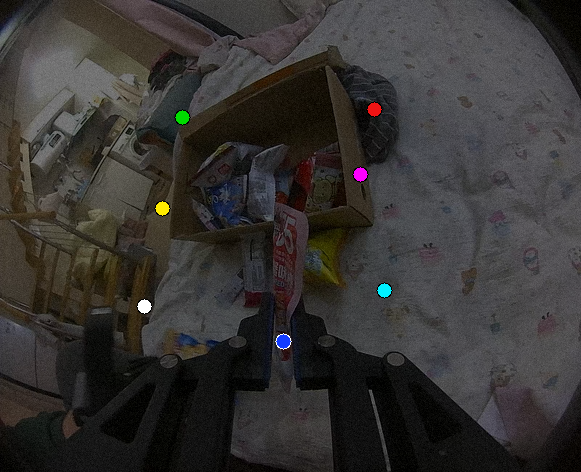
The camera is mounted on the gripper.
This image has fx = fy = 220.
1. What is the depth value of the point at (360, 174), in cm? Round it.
21
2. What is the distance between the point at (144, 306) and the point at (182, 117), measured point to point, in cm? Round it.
134
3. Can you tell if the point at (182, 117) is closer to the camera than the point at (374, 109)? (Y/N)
N
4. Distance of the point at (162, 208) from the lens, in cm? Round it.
204
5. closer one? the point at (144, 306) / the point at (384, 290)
point at (384, 290)
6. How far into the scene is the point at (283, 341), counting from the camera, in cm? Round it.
10
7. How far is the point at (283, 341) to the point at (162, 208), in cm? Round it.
232
